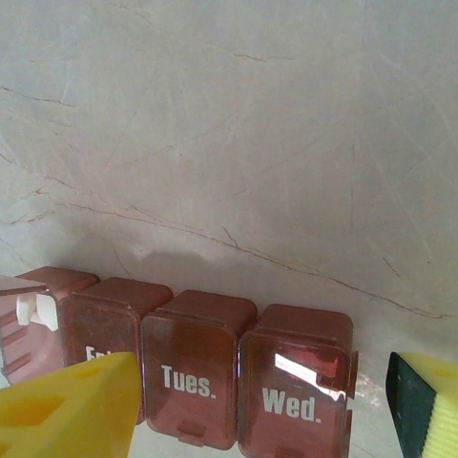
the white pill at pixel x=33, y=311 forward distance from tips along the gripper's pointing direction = 1 in
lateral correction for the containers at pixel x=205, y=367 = Left
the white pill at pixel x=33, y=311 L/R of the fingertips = Left
